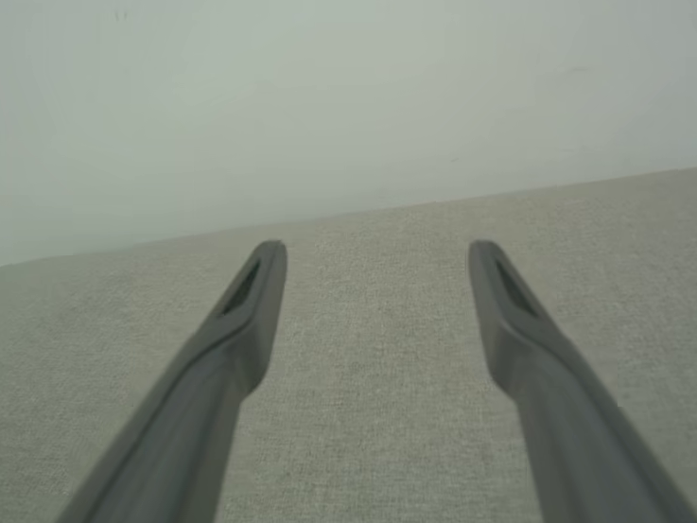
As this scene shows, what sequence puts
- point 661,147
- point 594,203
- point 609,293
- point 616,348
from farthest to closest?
point 661,147, point 594,203, point 609,293, point 616,348

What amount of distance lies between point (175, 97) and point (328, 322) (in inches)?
17.81

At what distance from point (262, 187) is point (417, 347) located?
1.476 ft

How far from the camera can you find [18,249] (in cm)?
84.2

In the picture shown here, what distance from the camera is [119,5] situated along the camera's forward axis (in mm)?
570

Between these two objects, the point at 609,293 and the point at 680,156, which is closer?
the point at 609,293

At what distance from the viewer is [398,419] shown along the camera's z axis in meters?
0.26

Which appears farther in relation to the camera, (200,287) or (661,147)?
(661,147)

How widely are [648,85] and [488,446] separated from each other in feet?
1.63

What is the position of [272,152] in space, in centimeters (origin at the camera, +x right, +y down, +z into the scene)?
(-10.6, -15.4, 64.5)

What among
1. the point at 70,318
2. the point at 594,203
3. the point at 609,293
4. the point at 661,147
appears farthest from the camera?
the point at 661,147

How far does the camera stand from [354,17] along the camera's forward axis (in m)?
0.53

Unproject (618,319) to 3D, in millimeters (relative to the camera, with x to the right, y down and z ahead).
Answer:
(166, 36, 277)

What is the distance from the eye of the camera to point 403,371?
0.933 ft

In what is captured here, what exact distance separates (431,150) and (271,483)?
468 millimetres

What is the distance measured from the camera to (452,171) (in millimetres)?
614

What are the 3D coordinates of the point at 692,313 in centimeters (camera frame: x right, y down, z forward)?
(20.7, 3.2, 26.6)

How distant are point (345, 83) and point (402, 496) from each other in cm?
48.7

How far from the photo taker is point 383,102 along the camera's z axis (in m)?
0.58

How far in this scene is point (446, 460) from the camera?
23.3 cm

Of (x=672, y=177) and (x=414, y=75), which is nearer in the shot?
(x=672, y=177)

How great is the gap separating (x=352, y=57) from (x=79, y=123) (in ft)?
1.37

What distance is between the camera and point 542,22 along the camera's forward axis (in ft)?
1.62
